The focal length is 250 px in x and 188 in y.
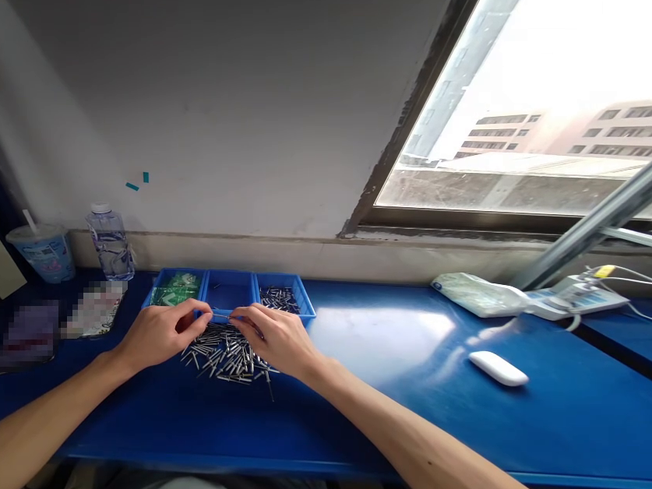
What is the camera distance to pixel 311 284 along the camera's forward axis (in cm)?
62.3

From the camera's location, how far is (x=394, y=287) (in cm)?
70.7

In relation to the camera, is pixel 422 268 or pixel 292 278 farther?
pixel 422 268

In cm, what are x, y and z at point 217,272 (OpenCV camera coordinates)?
(-21.5, 7.9, 47.5)

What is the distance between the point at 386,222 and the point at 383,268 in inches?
5.96

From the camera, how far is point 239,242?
0.513m

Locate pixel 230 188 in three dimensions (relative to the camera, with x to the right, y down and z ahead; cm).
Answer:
(-17.7, -14.6, 45.0)

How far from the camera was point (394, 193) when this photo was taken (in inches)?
24.22

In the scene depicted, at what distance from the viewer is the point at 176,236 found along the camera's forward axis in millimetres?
455

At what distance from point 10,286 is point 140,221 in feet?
1.141

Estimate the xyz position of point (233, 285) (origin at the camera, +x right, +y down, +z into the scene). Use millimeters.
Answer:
(-183, 113, 485)

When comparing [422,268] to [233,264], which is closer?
[233,264]

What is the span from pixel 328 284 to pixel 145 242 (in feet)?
1.467

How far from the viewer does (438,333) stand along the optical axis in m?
0.554

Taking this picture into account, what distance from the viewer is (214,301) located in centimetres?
44.5

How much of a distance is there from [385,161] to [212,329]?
1.631 feet

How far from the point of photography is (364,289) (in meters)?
0.657

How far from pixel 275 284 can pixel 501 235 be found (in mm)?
523

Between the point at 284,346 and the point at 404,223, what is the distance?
19.64 inches

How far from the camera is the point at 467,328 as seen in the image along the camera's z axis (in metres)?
0.600
